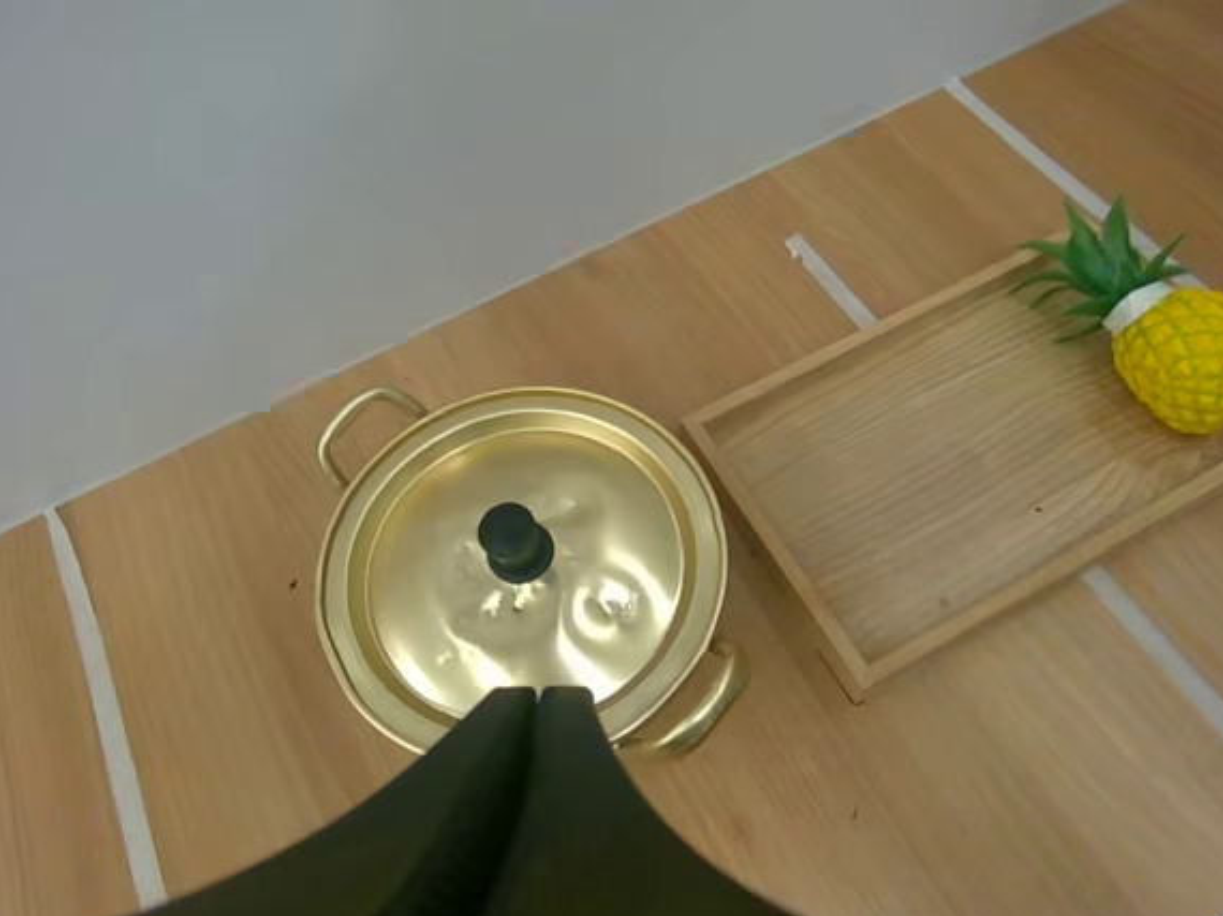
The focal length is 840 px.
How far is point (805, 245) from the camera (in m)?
0.50
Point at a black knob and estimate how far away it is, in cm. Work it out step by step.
Pixel: (513, 537)
Edge pixels: (498, 506), (534, 579)
Apparent size = √((534 − 498)² + (579 − 506)²) = 81 px
Physical size ≈ 3.3 cm
Distance from the camera = focal length × physical size / apparent size = 840 × 3.3 / 81 = 34.2 cm
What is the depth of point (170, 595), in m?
0.43
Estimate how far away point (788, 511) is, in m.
0.41
